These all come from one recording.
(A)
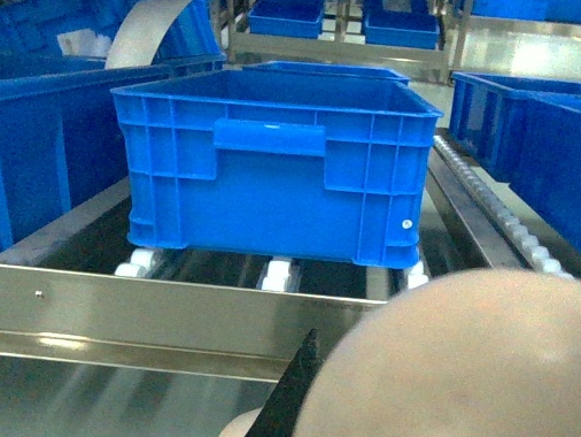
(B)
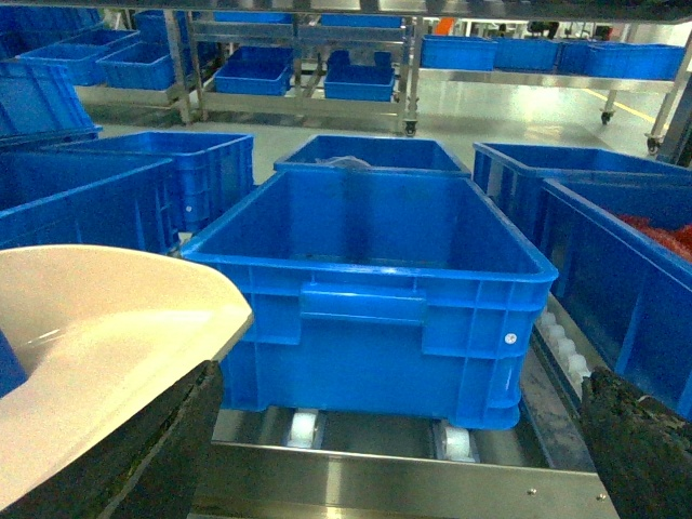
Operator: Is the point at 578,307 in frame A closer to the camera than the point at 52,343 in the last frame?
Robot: yes
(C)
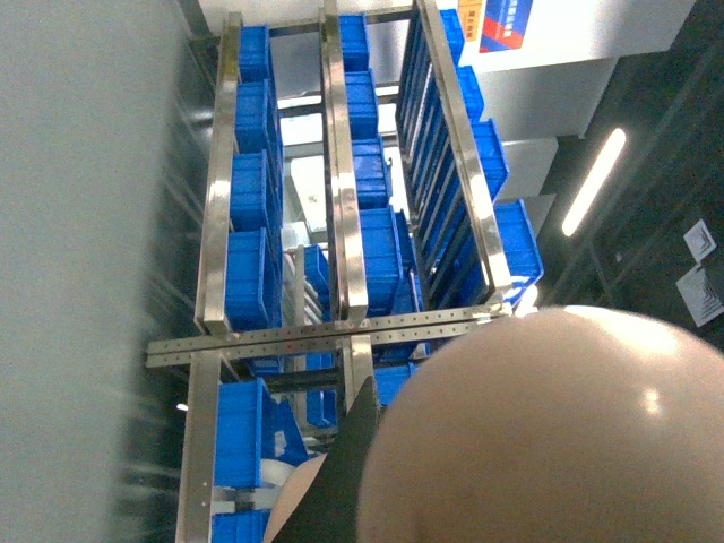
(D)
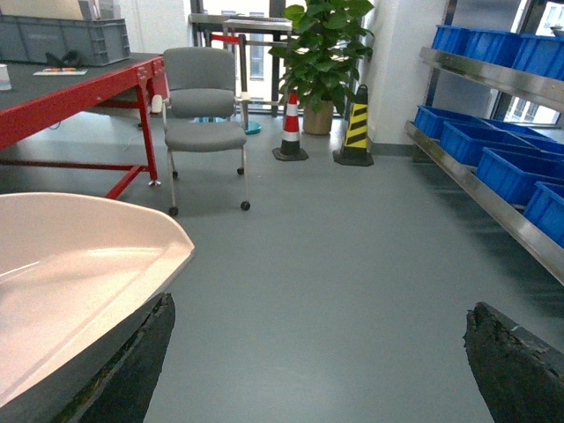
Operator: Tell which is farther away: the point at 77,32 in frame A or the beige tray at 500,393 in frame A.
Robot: the point at 77,32 in frame A
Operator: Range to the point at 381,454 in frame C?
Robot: 79 mm
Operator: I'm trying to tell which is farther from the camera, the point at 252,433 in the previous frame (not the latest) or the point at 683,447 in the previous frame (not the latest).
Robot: the point at 252,433 in the previous frame (not the latest)
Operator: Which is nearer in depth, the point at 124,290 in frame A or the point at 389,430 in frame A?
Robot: the point at 389,430 in frame A
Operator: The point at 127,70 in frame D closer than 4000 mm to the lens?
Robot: yes
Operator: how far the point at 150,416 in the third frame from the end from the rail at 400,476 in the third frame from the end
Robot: 325 mm
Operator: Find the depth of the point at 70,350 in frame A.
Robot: 440 mm
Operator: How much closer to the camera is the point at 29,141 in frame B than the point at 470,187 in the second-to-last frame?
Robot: 957 mm
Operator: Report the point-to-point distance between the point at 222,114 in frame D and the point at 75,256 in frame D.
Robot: 2164 mm
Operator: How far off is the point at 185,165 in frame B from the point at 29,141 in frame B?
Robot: 440 mm
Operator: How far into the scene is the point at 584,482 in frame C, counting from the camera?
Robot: 60 mm
